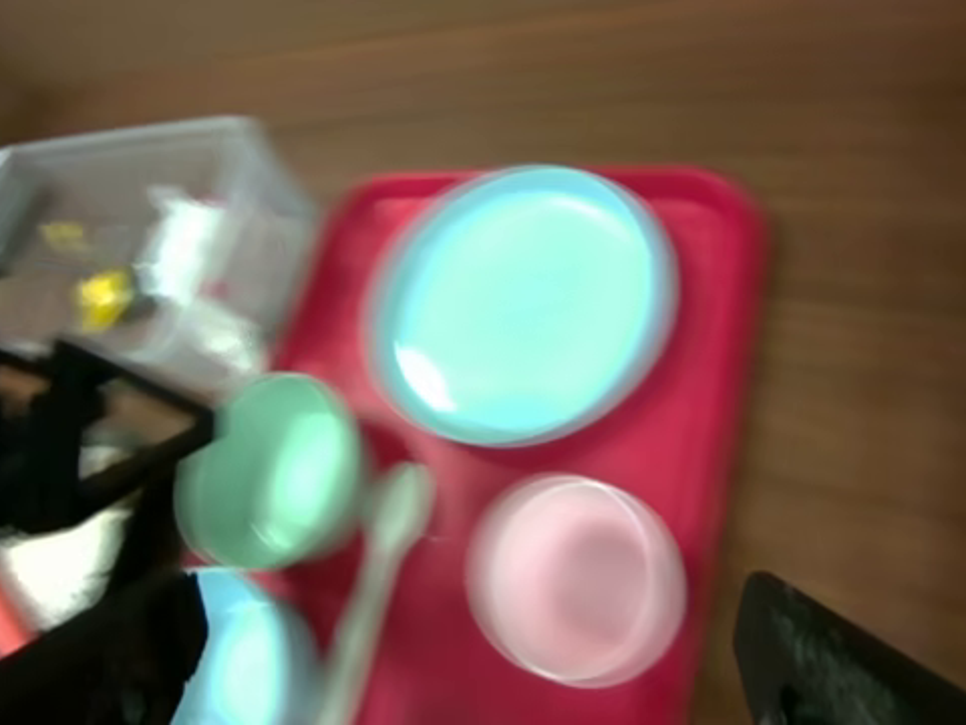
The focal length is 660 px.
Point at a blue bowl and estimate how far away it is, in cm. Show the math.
Pixel: (520, 311)
Edges: (436, 433), (610, 181)
Span in the image = sqrt((610 - 436)**2 + (433 - 181)**2) = 306 px
True span ~ 18.3 cm
Distance = focal length * true span / span in the image = 660 * 18.3 / 306 = 39.5 cm
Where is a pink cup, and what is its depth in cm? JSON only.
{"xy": [578, 585], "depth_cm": 32.7}
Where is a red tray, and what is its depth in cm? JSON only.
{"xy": [655, 450], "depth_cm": 34.3}
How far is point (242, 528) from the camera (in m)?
0.42
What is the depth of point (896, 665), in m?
0.07
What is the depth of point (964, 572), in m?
0.27
